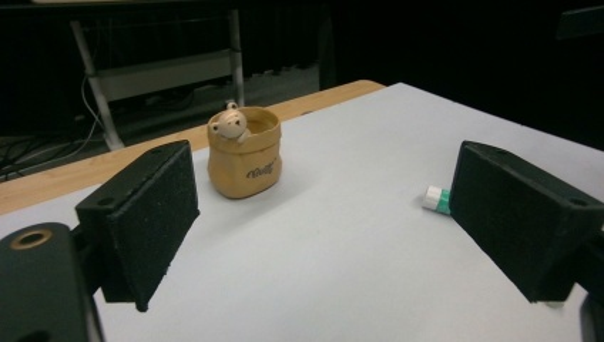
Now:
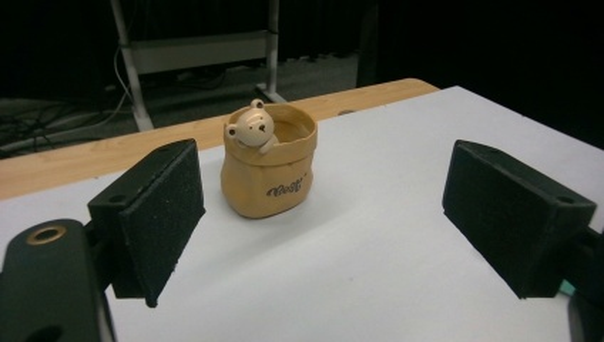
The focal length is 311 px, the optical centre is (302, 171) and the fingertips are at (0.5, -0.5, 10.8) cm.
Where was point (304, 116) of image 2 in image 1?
[269, 114]
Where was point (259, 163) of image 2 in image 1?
[238, 151]
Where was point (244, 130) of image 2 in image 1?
[224, 126]
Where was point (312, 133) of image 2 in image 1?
[277, 125]
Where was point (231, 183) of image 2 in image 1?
[217, 171]
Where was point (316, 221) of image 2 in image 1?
[288, 195]
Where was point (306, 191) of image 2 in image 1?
[278, 174]
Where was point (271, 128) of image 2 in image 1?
[244, 123]
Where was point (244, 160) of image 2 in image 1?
[226, 150]
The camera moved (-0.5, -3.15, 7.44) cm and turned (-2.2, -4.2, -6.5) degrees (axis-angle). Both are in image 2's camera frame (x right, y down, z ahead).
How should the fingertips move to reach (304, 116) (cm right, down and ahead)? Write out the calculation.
Match in image 1: (269, 114)
Lens distortion: small
With the camera's turn undone = (269, 114) rotated by (2.2, 4.2, 6.5) degrees = (299, 100)
Shift in y = 100 - 116 = -16 px
Pixels from centre = 100 - 171 = -71 px
Depth = (focal length * move down - pixels from centre * move ahead) / shift = (311 * (-3.15) - (-71) * 7.44) / (-16) = (-979.65 - (-528.24)) / (-16) = -451.41 / (-16) = 28.2 cm
Right of the camera = (x - centre x) * depth / focal length = (304 - 302) * 28.2 / 311 = 0.2 cm
Down from the camera = (y - centre y) * depth / focal length = (116 - 171) * 28.2 / 311 = -5.0 cm
From the fingertips = (right, down, depth) - fingertips = (0.2, -5.0, 28.2) - (0.5, -0.5, 10.8) = (-0.3, -4.5, 17.4) cm
Between the fingers? no
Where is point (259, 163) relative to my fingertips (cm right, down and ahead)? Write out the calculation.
Match in image 1: (238, 151)
Lens distortion: small
With the camera's turn undone = (238, 151) rotated by (2.2, 4.2, 6.5) degrees = (265, 134)
Shift in y = 134 - 163 = -29 px
Pixels from centre = 134 - 171 = -37 px
Depth = (focal length * move down - pixels from centre * move ahead) / shift = (311 * (-3.15) - (-37) * 7.44) / (-29) = (-979.65 - (-275.28)) / (-29) = -704.37 / (-29) = 24.3 cm
Right of the camera = (x - centre x) * depth / focal length = (259 - 302) * 24.3 / 311 = -3.4 cm
Down from the camera = (y - centre y) * depth / focal length = (163 - 171) * 24.3 / 311 = -0.6 cm
From the fingertips = (right, down, depth) - fingertips = (-3.4, -0.6, 24.3) - (0.5, -0.5, 10.8) = (-3.9, -0.1, 13.5) cm
Between the fingers? no
